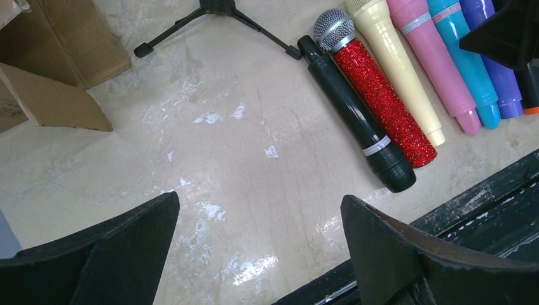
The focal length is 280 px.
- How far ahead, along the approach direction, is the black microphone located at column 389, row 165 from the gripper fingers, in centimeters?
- 13.5 cm.
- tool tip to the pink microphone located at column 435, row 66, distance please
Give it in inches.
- 13.1 in.
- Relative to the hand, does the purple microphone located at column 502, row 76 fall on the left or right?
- Right.
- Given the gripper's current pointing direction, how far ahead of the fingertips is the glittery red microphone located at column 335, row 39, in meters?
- 0.247 m.
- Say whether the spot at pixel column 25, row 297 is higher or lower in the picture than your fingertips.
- Lower.
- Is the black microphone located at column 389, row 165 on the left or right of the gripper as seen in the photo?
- Right.
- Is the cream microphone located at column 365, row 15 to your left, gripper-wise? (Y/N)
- N.
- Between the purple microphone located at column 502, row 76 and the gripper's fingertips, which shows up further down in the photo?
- The gripper's fingertips.
